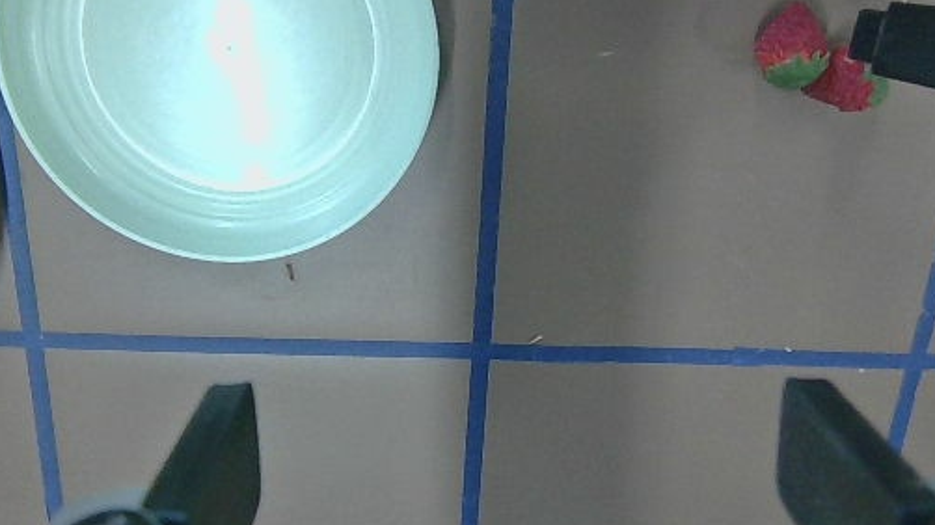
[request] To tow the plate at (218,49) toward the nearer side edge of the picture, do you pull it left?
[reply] yes
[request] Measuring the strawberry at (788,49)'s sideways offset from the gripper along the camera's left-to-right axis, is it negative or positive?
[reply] positive
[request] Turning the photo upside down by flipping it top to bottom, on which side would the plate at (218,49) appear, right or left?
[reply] left
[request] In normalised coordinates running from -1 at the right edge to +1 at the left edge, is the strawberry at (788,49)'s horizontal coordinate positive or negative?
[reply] negative
